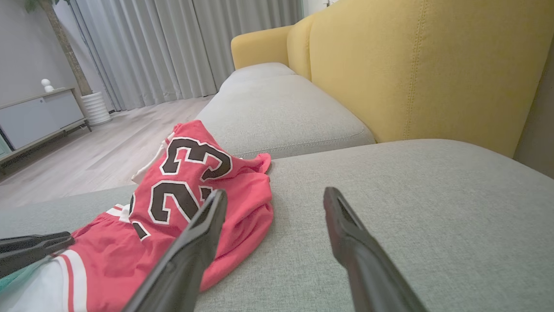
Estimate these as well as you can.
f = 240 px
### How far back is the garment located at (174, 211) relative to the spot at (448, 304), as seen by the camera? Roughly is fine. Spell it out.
five centimetres

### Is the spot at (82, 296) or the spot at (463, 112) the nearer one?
the spot at (82, 296)

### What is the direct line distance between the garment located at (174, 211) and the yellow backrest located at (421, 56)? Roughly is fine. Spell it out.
fifty-one centimetres

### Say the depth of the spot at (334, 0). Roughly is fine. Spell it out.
one hundred eighty-four centimetres

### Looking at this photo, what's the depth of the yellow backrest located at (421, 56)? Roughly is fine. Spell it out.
forty-seven centimetres

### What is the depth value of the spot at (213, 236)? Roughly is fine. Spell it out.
eight centimetres

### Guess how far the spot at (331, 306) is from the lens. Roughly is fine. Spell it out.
sixteen centimetres

